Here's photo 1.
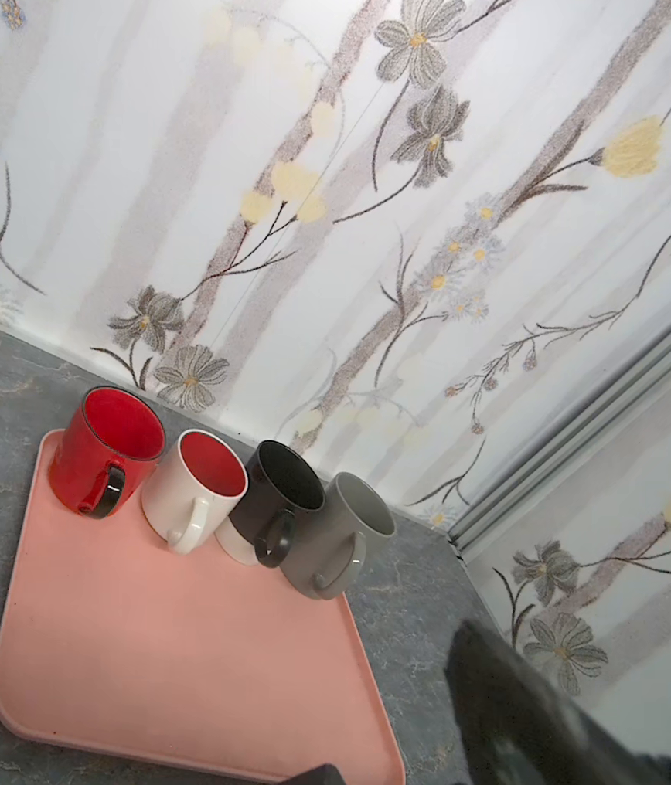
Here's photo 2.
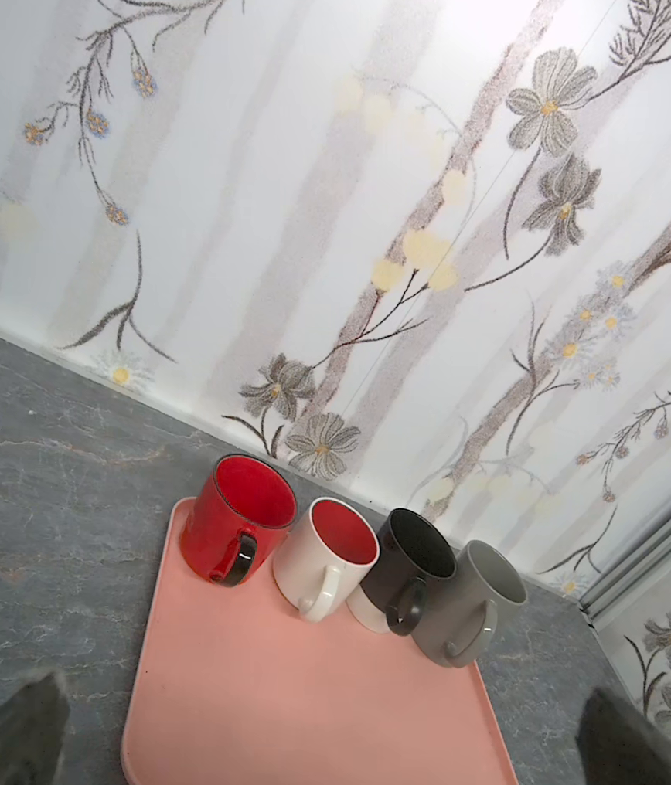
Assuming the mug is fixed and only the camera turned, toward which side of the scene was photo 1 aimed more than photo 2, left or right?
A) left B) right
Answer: B
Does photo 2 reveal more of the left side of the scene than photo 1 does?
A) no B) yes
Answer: B
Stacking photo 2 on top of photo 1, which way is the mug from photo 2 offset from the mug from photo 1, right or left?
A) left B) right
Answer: B
